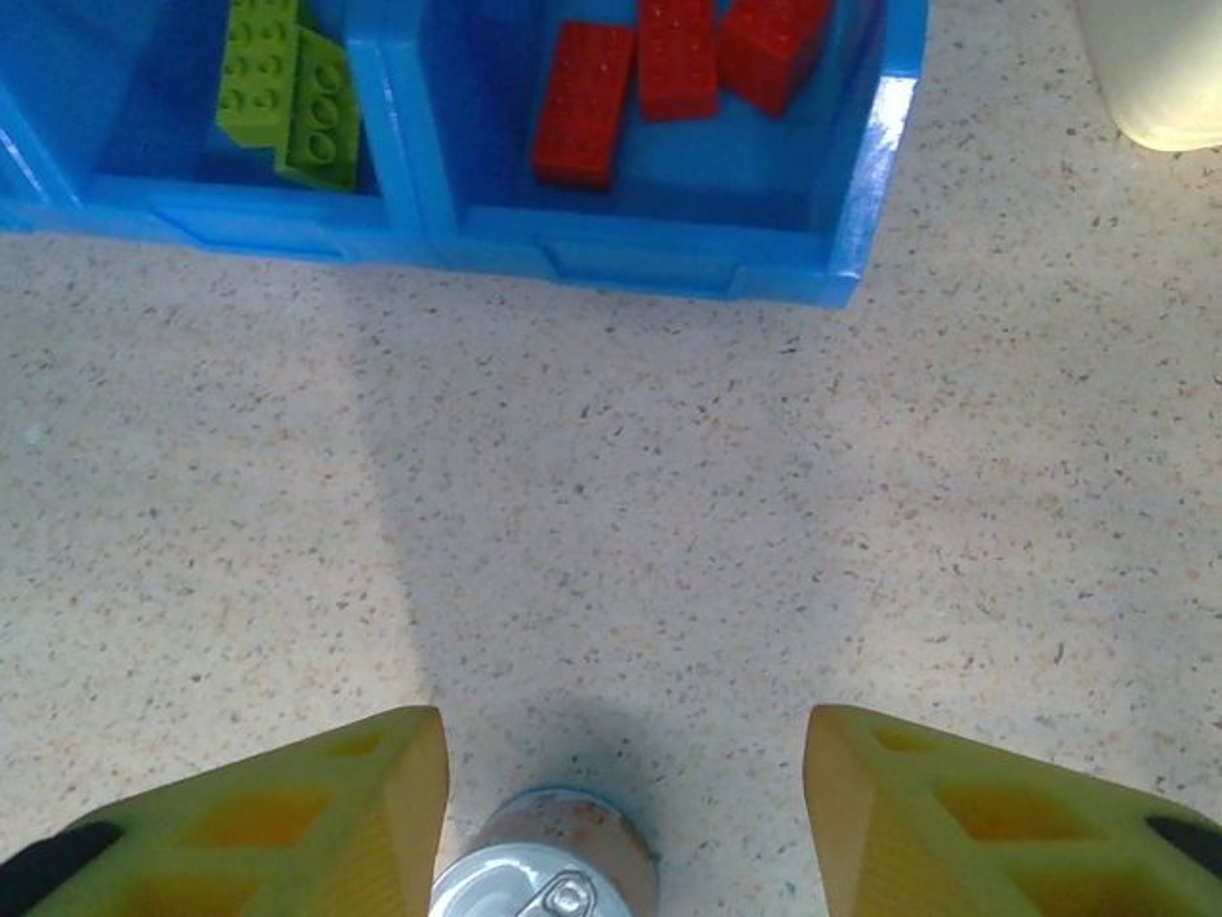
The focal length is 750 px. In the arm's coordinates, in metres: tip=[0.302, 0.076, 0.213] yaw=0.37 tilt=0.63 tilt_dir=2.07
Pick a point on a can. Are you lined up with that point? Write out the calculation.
Can: at (558, 854)
Spot straight below the gripper: (674, 640)
Offset right in the picture ~ -0.035 m
Offset up in the picture ~ -0.060 m
Picture right, in the arm's axes = (cos(yaw), sin(yaw)) = (cos(0.37), sin(0.37)) = (0.932, 0.362)
Picture up, in the arm's axes = (-sin(yaw), cos(yaw)) = (-0.362, 0.932)
Move = offset right * picture right + offset up * picture up = -0.035 * (0.932, 0.362) + (-0.060) * (-0.362, 0.932) = (-0.011, -0.069) m
New position = tip + move = (0.302, 0.076) + (-0.011, -0.069) = (0.291, 0.007) m
Distance to move = sqrt((-0.011)**2 + (-0.069)**2) = 0.070 m
Lined up (within 0.02 m)? 0.070 >= 0.02, so no
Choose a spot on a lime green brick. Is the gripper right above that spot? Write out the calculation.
Lime green brick: at (316, 153)
Spot straight below the gripper: (674, 640)
Offset right in the picture ~ -0.144 m
Offset up in the picture ~ 0.203 m
Picture right, in the arm's axes = (cos(yaw), sin(yaw)) = (cos(0.37), sin(0.37)) = (0.932, 0.362)
Picture up, in the arm's axes = (-sin(yaw), cos(yaw)) = (-0.362, 0.932)
Move = offset right * picture right + offset up * picture up = -0.144 * (0.932, 0.362) + 0.203 * (-0.362, 0.932) = (-0.208, 0.137) m
New position = tip + move = (0.302, 0.076) + (-0.208, 0.137) = (0.094, 0.213) m
Distance to move = sqrt((-0.208)**2 + 0.137**2) = 0.249 m
Lined up (within 0.02 m)? 0.249 >= 0.02, so no
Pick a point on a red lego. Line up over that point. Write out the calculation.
Red lego: at (592, 65)
Spot straight below the gripper: (674, 640)
Offset right in the picture ~ -0.026 m
Offset up in the picture ~ 0.230 m
Picture right, in the arm's axes = (cos(yaw), sin(yaw)) = (cos(0.37), sin(0.37)) = (0.932, 0.362)
Picture up, in the arm's axes = (-sin(yaw), cos(yaw)) = (-0.362, 0.932)
Move = offset right * picture right + offset up * picture up = -0.026 * (0.932, 0.362) + 0.230 * (-0.362, 0.932) = (-0.107, 0.205) m
New position = tip + move = (0.302, 0.076) + (-0.107, 0.205) = (0.195, 0.281) m
Distance to move = sqrt((-0.107)**2 + 0.205**2) = 0.231 m
Lined up before moving (within 0.02 m)? 0.231 >= 0.02, so no
